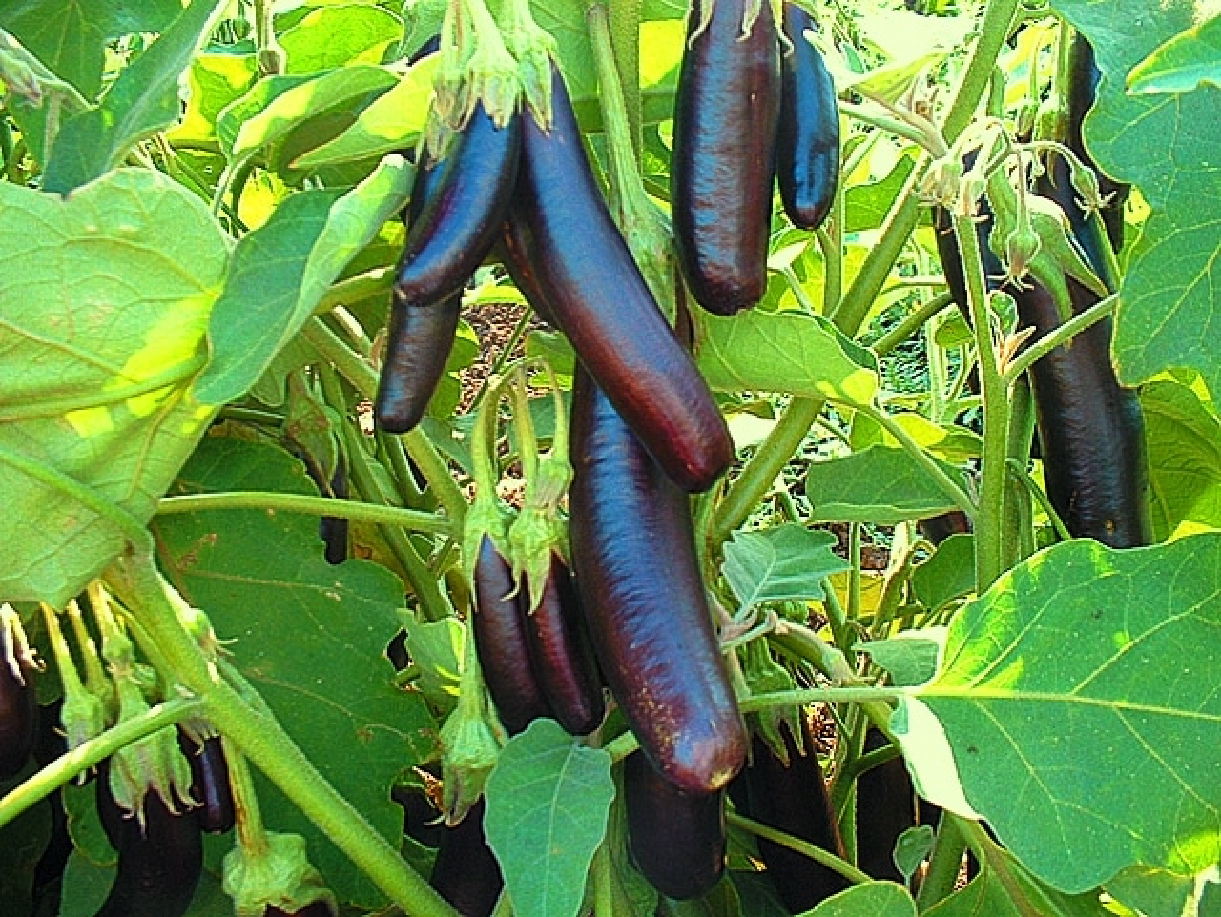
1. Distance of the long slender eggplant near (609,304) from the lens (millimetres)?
802 mm
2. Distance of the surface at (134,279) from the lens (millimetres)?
843 mm
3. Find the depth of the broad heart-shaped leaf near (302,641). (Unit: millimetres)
1059 mm
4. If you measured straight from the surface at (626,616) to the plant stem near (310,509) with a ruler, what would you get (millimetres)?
195 mm
